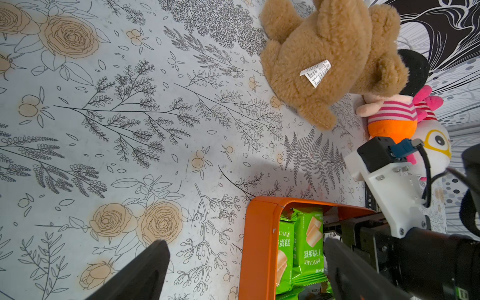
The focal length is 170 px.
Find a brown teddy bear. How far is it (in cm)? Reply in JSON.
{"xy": [332, 35], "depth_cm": 17.8}
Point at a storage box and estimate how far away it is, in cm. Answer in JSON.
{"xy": [265, 208], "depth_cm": 18.0}
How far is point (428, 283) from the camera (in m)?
0.133
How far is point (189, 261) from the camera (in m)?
0.171
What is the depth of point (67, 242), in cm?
13.3
